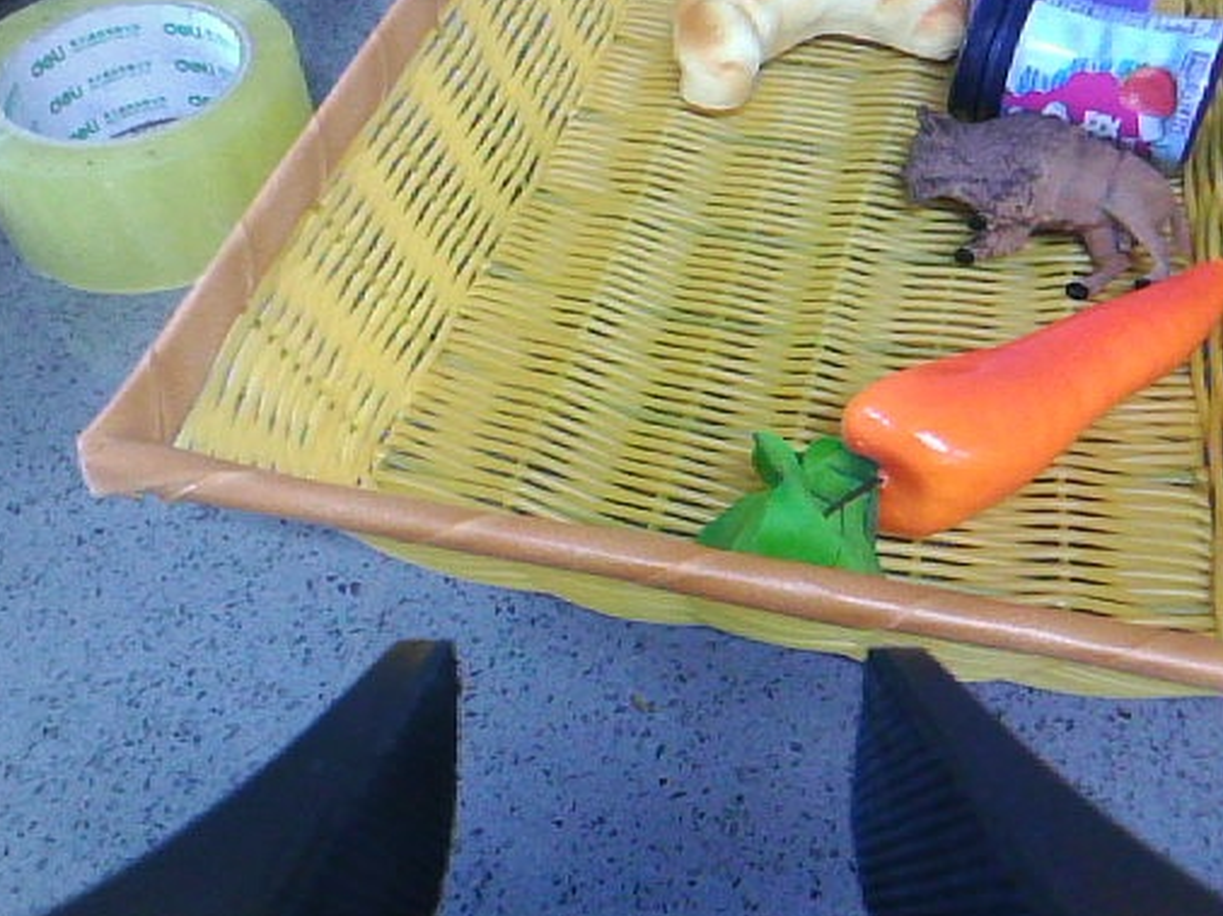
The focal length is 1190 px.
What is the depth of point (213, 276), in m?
0.271
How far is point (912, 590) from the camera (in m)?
0.222
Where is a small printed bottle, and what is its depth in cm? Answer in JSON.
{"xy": [1132, 76], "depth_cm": 37.5}
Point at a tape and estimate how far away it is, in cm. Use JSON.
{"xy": [117, 119], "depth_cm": 42.5}
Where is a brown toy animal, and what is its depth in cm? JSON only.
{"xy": [1035, 172], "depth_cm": 36.4}
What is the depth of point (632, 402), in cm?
33.9
